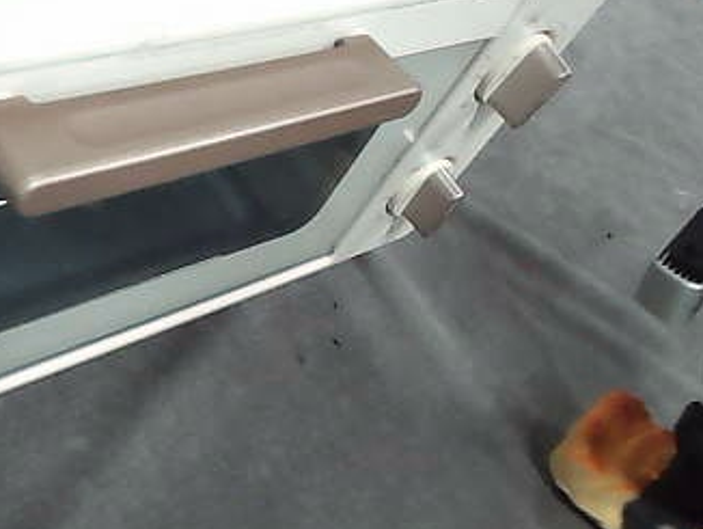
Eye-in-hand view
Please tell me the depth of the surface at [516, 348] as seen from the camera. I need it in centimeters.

Its depth is about 53.8 centimeters.

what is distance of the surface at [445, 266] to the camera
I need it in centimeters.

Looks like 55.2 centimeters.

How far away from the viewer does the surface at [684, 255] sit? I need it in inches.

That's 15.8 inches.

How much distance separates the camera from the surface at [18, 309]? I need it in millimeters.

Its depth is about 331 millimeters.

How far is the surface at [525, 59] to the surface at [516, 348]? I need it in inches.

About 7.6 inches, straight-line.

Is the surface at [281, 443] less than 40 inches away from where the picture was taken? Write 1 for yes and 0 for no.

1

